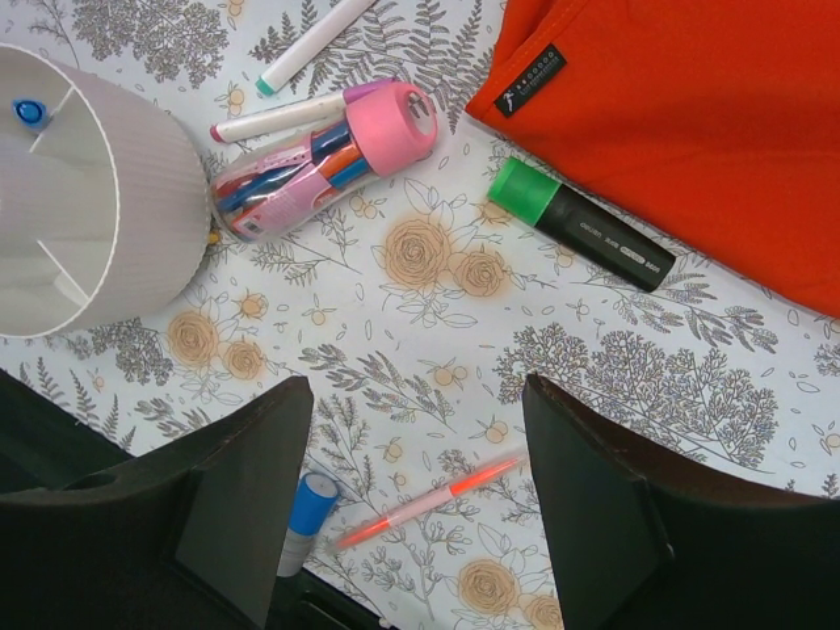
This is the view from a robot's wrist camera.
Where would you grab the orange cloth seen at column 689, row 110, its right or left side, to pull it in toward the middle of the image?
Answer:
Left.
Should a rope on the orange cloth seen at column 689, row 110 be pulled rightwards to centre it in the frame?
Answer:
No.
